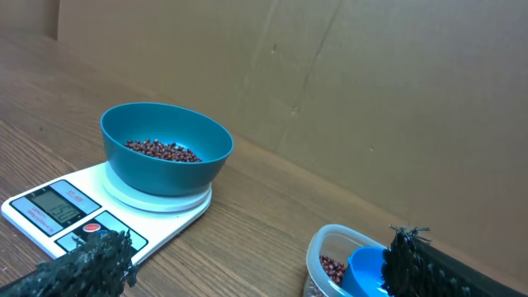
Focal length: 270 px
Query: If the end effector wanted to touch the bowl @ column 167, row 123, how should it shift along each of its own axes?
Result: left: 6.0 inches, then down: 2.8 inches, then forward: 13.0 inches
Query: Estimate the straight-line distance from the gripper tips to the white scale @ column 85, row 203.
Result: 11.4 inches
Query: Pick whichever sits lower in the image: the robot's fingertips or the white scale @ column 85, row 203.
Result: the robot's fingertips
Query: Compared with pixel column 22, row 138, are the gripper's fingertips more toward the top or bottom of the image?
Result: bottom
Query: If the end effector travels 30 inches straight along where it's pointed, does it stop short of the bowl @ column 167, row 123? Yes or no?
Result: no
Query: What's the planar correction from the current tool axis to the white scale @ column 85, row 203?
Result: left: 7.9 inches, then down: 4.4 inches
